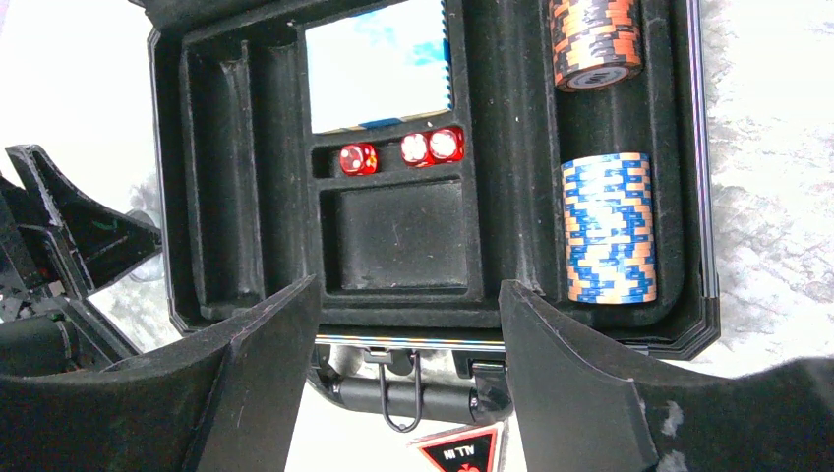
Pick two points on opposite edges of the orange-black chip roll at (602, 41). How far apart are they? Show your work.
True span ≈ 3.7 cm
Opposite edges: (552, 46), (637, 39)
Span in the image = √((637 − 552)² + (46 − 39)²) = 85 px
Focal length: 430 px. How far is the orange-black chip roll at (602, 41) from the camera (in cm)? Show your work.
Distance = focal length × true span / span in the image = 430 × 3.7 / 85 = 18.7 cm
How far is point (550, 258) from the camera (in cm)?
22.7
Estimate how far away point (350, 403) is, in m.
0.277
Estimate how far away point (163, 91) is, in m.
0.288
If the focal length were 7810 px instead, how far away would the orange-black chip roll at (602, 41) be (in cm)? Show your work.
Distance = focal length × true span / span in the image = 7810 × 3.7 / 85 = 340.0 cm
